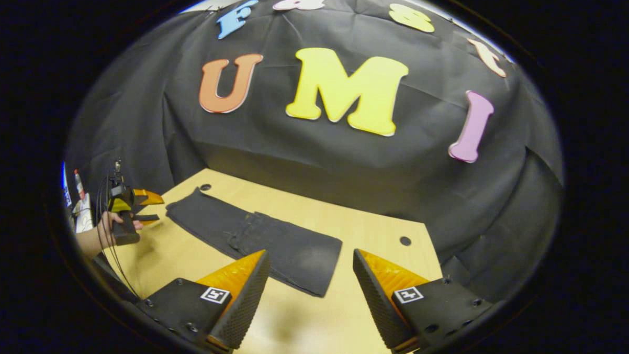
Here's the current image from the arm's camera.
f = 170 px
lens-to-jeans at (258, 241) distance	41 cm.
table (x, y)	(373, 238)
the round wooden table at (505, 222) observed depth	Not in this picture.
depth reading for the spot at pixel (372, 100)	44 cm.
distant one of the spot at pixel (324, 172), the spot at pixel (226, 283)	The spot at pixel (324, 172).
